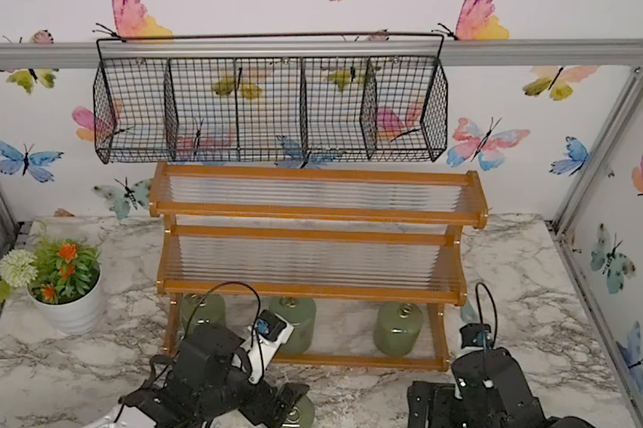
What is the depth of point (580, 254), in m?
1.225
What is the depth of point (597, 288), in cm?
115.7
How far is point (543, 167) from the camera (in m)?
1.163
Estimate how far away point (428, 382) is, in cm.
73.7
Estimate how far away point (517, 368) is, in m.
0.600
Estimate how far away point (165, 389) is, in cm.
68.6
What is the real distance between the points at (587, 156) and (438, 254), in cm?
38.6
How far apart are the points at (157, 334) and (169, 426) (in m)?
0.454
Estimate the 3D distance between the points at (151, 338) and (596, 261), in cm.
89.1
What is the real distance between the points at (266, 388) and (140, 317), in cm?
41.6
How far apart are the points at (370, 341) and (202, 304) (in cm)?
31.0
